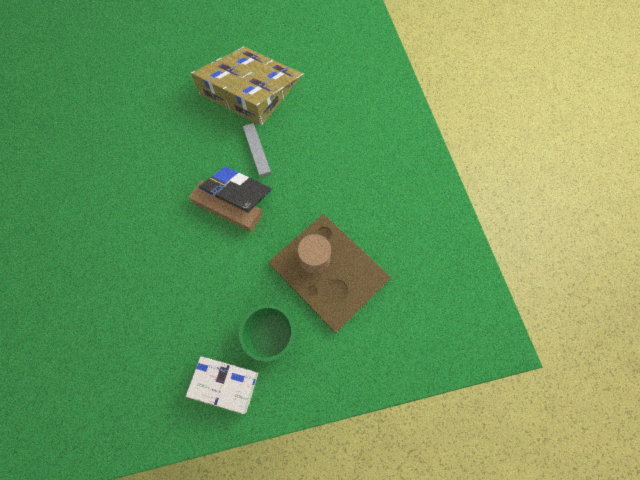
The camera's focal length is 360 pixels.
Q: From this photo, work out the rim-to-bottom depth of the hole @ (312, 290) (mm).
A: 5 mm
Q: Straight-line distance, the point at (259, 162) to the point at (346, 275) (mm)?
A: 247 mm
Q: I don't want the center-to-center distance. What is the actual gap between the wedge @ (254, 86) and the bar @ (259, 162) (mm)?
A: 9 mm
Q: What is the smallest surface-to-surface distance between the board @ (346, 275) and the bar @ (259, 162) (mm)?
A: 119 mm
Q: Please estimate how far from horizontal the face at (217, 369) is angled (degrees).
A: 0 degrees
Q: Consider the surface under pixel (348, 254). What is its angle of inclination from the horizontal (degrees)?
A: 0 degrees
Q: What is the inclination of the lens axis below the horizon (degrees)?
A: 68 degrees
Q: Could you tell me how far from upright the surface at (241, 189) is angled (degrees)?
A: 65 degrees
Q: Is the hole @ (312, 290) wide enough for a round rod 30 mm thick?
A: no
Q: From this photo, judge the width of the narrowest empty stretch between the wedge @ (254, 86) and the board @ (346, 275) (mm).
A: 215 mm
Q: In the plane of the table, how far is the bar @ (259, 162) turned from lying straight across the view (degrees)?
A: 71 degrees
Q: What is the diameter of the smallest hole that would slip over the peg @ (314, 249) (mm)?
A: 48 mm
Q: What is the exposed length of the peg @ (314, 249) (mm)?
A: 40 mm
